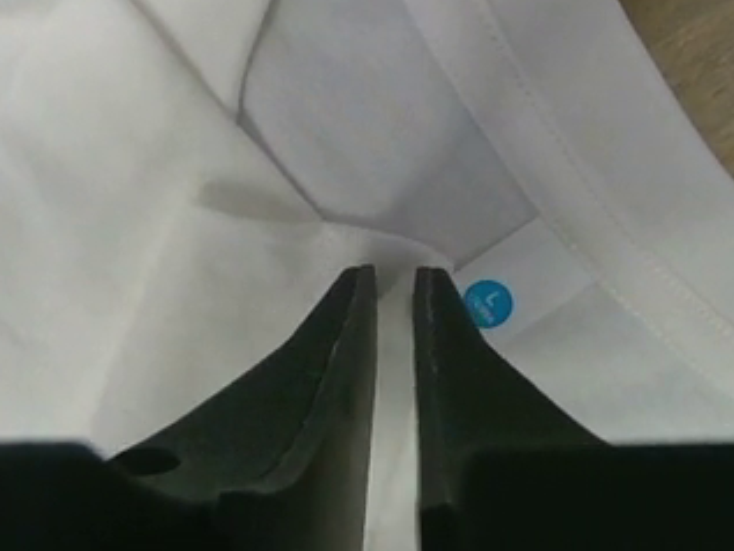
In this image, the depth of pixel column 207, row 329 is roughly 17.0cm.
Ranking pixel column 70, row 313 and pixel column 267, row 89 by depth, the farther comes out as pixel column 70, row 313.
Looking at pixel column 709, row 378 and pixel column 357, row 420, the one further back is pixel column 709, row 378.
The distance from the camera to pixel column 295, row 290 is 16.3cm.
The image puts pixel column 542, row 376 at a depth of 16.6cm.
